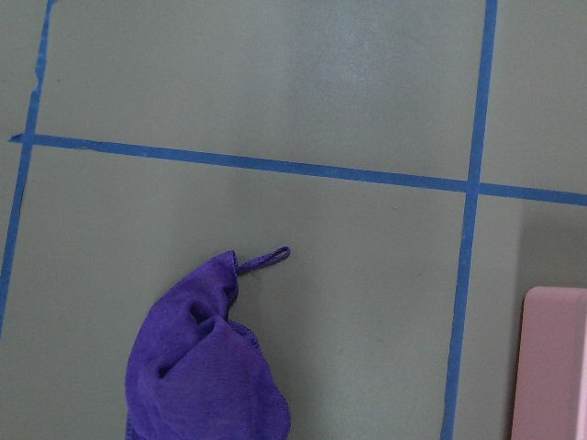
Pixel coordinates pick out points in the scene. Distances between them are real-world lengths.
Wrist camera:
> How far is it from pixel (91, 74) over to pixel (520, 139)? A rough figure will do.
0.39 metres
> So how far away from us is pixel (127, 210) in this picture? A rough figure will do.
0.38 metres
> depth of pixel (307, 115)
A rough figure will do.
0.38 metres
